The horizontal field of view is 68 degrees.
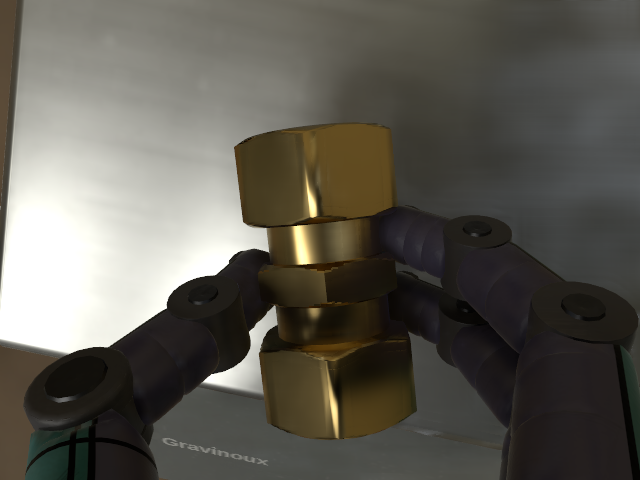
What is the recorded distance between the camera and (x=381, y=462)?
0.184 m

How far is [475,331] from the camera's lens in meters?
0.079

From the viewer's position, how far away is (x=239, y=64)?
0.419 ft

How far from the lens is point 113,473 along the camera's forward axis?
52mm

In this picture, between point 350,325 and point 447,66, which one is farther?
point 447,66

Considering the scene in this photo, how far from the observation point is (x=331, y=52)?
0.414 ft

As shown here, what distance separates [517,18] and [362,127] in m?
0.074

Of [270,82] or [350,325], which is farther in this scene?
[270,82]

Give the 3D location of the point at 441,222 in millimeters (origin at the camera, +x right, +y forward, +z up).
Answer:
(20, 80, 3)

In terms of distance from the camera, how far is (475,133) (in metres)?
0.128

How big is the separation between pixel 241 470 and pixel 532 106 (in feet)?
0.596

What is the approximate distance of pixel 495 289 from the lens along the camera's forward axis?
6.6 centimetres

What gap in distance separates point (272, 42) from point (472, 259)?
0.086 meters

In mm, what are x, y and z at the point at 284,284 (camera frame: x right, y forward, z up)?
(-6, 81, -8)

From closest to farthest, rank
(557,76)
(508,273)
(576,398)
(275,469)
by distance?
(576,398), (508,273), (557,76), (275,469)

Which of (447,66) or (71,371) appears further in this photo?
(447,66)

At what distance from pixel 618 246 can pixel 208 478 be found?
0.628 feet

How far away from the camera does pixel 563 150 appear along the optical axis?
12.8 cm

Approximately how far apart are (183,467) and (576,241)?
0.608ft

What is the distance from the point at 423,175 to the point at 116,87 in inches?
3.44

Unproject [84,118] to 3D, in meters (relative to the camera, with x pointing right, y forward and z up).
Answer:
(-0.065, 0.132, 0.034)

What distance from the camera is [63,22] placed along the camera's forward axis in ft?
0.420

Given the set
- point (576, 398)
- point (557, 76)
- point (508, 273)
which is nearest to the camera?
point (576, 398)
